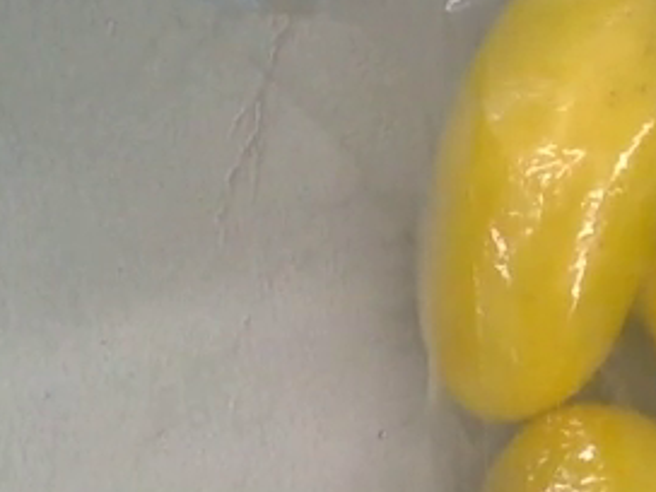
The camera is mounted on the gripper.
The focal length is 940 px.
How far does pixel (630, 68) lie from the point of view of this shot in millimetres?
About 208 millimetres from the camera.
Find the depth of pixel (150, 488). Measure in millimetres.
The depth is 268 millimetres.
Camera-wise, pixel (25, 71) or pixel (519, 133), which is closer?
Pixel (519, 133), I think.
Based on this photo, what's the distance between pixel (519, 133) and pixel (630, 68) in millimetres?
roughly 28 millimetres
